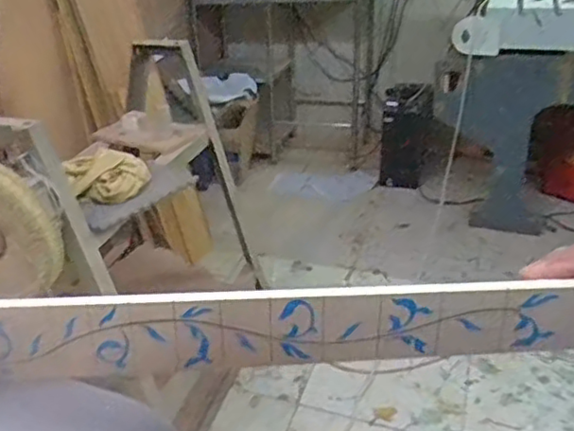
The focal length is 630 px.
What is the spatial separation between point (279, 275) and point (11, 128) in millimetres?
1102

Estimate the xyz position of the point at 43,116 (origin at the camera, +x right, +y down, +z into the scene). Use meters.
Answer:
(-0.749, -0.303, 1.835)

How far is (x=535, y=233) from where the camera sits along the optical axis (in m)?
2.410

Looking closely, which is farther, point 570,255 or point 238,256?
point 238,256

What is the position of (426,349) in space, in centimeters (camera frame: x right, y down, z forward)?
(7.6, 7.4, 36.5)

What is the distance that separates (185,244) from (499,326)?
1827 millimetres

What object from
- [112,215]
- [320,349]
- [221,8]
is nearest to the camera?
[320,349]

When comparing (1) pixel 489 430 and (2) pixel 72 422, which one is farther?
(1) pixel 489 430

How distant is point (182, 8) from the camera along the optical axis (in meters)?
2.797

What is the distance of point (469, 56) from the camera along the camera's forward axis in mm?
2127

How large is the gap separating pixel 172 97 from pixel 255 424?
126.8cm

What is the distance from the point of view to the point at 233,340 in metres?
0.352

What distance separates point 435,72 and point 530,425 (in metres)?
1.205

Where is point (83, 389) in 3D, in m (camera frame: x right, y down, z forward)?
(-0.116, 0.100, 0.348)

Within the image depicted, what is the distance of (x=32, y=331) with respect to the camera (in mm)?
337

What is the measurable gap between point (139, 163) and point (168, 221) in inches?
28.76

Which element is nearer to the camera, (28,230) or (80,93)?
(28,230)

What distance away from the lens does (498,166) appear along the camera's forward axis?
2.353m

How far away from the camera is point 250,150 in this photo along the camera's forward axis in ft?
8.894

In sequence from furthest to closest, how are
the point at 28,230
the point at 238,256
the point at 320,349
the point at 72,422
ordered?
the point at 238,256, the point at 28,230, the point at 320,349, the point at 72,422

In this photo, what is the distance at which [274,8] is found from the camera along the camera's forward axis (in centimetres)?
272.1

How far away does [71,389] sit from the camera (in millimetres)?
347

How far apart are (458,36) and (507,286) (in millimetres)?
1946
